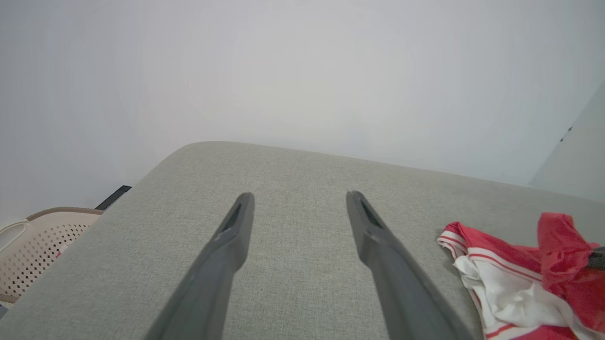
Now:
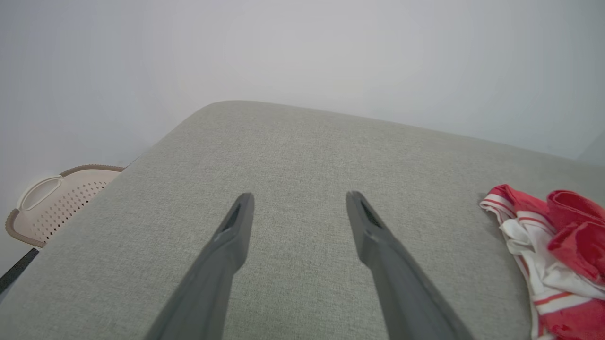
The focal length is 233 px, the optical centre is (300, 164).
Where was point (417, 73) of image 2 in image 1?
[381, 113]
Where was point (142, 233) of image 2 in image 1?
[114, 290]
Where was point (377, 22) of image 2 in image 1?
[342, 69]
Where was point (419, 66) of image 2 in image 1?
[383, 107]
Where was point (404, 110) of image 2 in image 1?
[373, 145]
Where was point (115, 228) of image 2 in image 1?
[87, 286]
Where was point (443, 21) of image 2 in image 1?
[400, 68]
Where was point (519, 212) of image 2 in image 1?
[469, 249]
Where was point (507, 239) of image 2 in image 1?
[461, 274]
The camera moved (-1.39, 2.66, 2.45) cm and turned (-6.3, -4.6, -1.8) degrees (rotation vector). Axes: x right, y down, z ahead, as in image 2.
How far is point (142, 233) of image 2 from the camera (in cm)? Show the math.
Same point in image 1: (114, 290)
Lens distortion: too large to triangulate
Depth by eye ≈ 22.8 cm
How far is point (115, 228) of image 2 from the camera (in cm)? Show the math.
Same point in image 1: (87, 286)
Lens distortion: too large to triangulate
Depth by eye ≈ 23.1 cm
